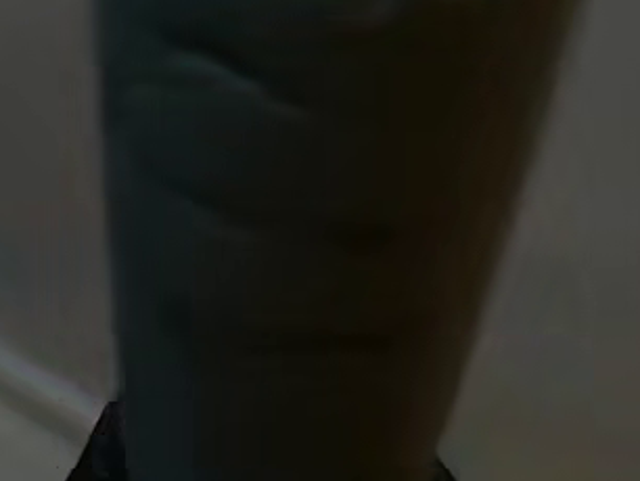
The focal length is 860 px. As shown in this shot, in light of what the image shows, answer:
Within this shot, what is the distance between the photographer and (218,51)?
0.057 metres

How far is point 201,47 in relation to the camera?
0.190 feet

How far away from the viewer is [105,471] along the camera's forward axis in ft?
0.232

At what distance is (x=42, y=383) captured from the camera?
0.642 meters

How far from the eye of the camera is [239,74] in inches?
2.26

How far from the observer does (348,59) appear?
57 mm

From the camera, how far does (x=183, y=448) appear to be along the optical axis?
60 mm
